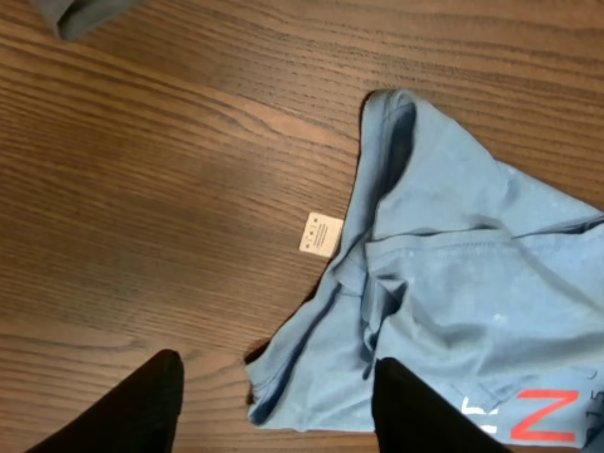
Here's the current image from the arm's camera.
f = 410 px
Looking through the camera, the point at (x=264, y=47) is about 9.0 in away.
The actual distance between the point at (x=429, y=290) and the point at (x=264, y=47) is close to 7.5 in.
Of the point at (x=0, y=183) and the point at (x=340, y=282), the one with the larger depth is the point at (x=340, y=282).
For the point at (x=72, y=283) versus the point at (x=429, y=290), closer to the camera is the point at (x=72, y=283).
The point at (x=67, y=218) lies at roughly 9.1 in from the camera.
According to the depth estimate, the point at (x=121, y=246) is 9.5 in from the camera.
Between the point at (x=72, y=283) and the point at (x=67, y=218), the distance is 1.6 in.
